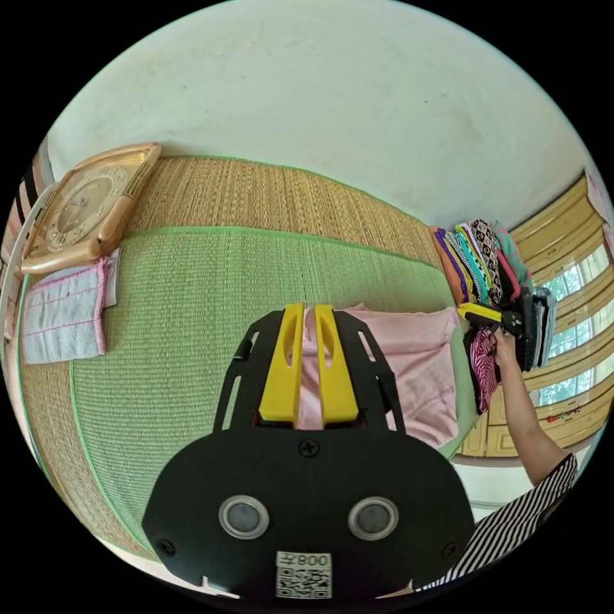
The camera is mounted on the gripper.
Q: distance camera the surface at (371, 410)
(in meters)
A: 0.062 m
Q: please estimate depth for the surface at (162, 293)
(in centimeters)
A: 22.2 cm
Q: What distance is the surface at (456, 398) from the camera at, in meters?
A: 0.448 m
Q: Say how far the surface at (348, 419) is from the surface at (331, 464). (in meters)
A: 0.022 m
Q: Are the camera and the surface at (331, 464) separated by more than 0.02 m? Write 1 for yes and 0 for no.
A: 1
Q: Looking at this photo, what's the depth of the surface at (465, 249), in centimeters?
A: 57.3 cm
